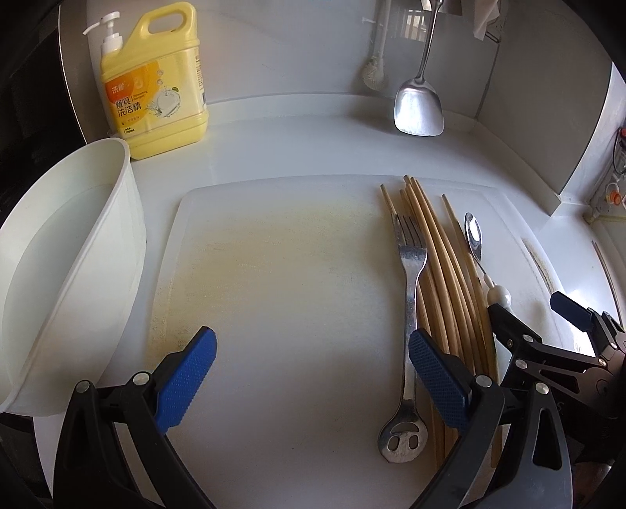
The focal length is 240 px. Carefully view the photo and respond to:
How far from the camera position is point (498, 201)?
229 mm

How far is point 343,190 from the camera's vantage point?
0.20m

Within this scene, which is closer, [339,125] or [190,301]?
[190,301]

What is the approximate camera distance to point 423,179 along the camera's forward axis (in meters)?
0.23

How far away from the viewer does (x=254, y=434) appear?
0.10m

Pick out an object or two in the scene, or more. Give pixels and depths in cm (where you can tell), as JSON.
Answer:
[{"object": "board", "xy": [282, 298], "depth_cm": 14.4}, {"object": "tub", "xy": [67, 251]}, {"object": "bottle", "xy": [153, 86], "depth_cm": 18.4}]

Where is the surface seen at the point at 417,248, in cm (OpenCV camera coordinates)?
(6.9, -0.9, 14.8)

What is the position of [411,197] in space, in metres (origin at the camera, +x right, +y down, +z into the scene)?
(0.086, -0.056, 0.192)

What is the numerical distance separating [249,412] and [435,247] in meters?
0.16

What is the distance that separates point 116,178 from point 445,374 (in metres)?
0.31

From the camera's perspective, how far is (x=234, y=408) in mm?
105

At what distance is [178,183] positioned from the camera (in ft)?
0.73

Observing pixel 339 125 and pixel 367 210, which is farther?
pixel 339 125

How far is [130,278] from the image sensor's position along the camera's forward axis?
131 millimetres

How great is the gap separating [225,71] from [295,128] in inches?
5.93

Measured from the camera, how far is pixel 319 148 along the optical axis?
26.9cm

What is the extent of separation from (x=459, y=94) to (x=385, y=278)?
0.47 m

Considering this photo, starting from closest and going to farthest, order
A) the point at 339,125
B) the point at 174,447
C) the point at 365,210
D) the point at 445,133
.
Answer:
the point at 174,447
the point at 365,210
the point at 339,125
the point at 445,133
